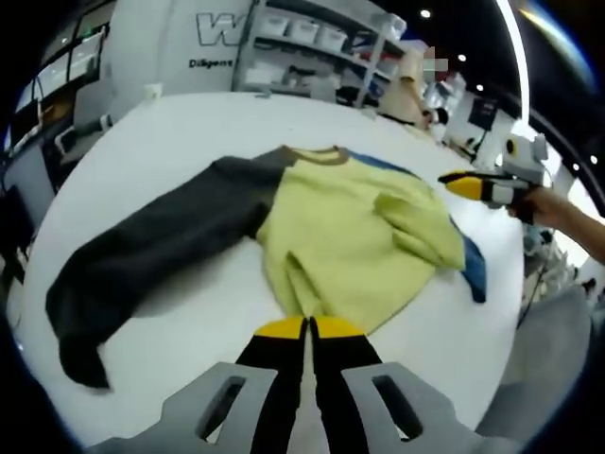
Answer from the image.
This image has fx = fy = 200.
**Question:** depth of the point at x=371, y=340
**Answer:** 0.132 meters

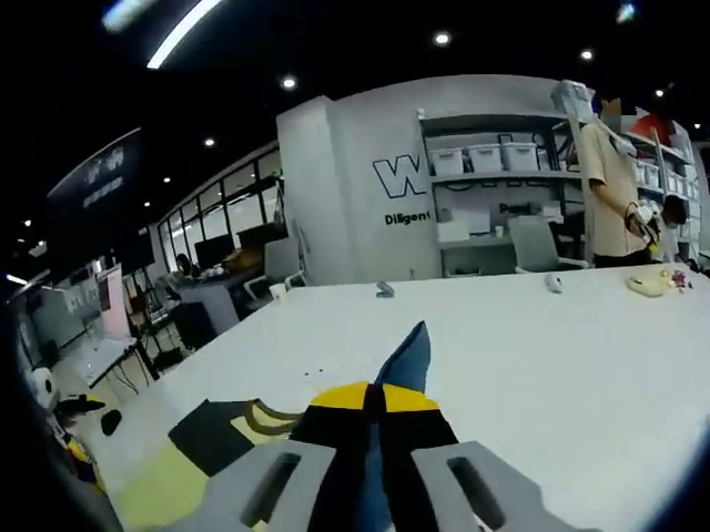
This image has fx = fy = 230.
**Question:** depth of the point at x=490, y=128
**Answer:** 1.793 meters

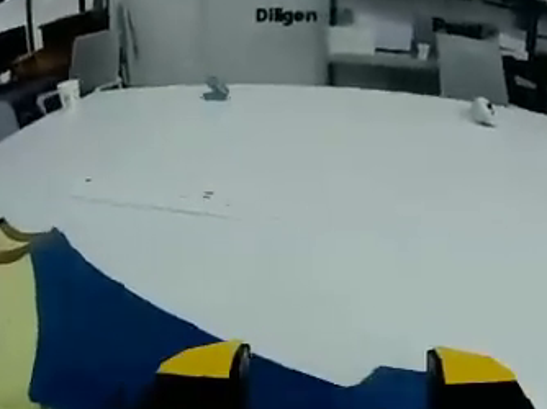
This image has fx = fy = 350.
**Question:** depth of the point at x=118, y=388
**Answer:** 0.193 meters

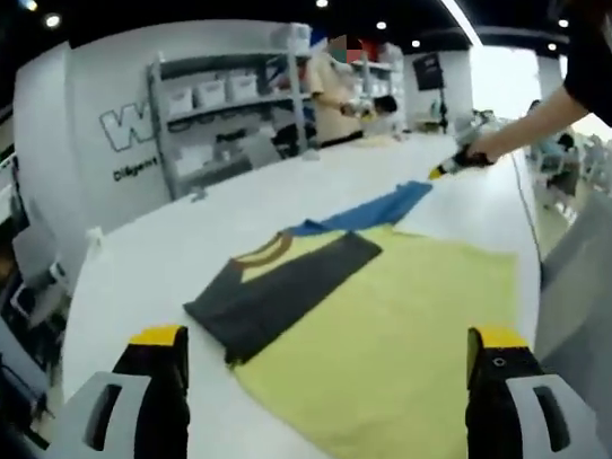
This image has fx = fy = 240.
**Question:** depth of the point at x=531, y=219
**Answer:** 0.367 meters

